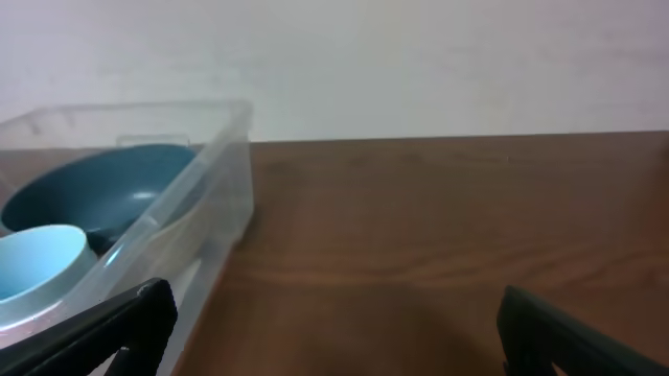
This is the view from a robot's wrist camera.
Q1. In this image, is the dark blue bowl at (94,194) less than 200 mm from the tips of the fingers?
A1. no

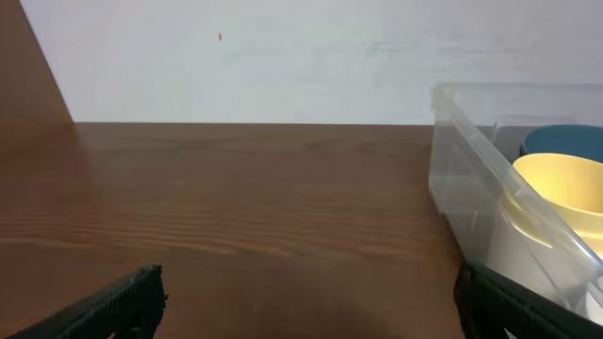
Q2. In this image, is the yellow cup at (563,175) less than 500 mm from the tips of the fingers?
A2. yes

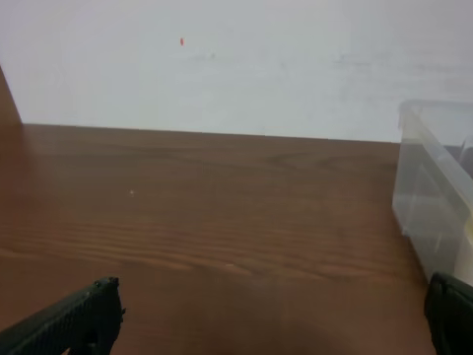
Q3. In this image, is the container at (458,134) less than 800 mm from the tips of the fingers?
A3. yes

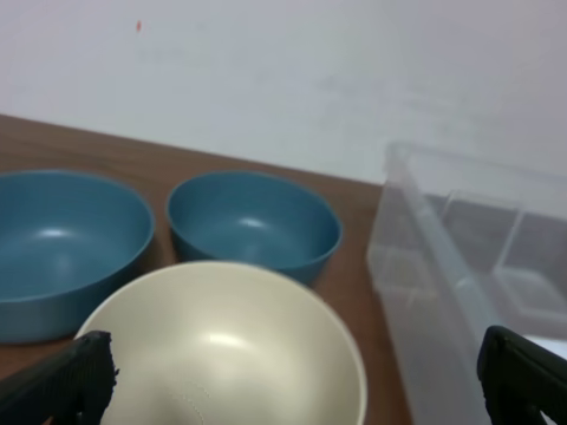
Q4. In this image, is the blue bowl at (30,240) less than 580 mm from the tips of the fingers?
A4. yes

